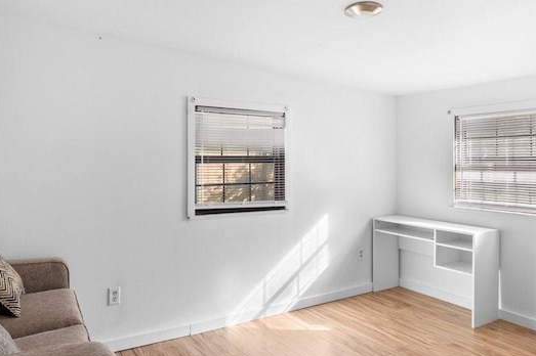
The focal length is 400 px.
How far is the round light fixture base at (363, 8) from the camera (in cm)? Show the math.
Edges: (344, 10), (383, 7)
Real size ~ 21.1 cm
Size in the image = sqrt((383 - 344)**2 + (10 - 7)**2) = 39 px
Distance from the camera = focal length * real size / size in the image = 400 * 21.1 / 39 = 216.4 cm
